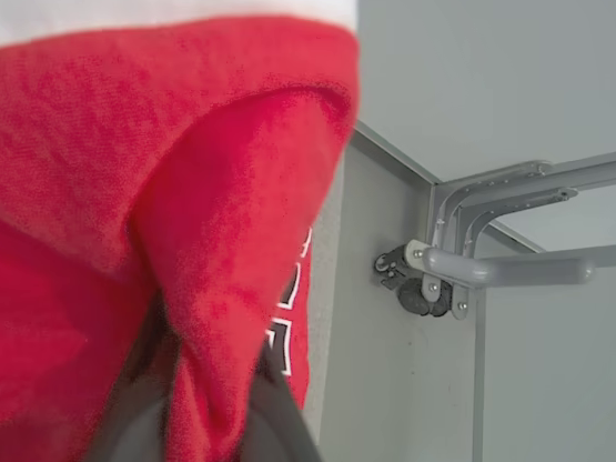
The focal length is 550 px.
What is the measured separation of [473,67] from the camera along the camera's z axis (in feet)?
2.288

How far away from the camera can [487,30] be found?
646 mm

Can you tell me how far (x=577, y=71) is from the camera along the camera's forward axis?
707 millimetres

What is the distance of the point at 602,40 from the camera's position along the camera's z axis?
0.679 metres
